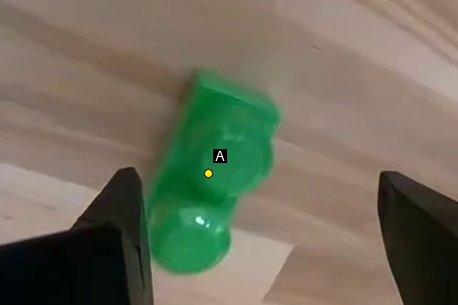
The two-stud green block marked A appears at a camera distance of 135 millimetres.
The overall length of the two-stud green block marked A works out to 70 millimetres.
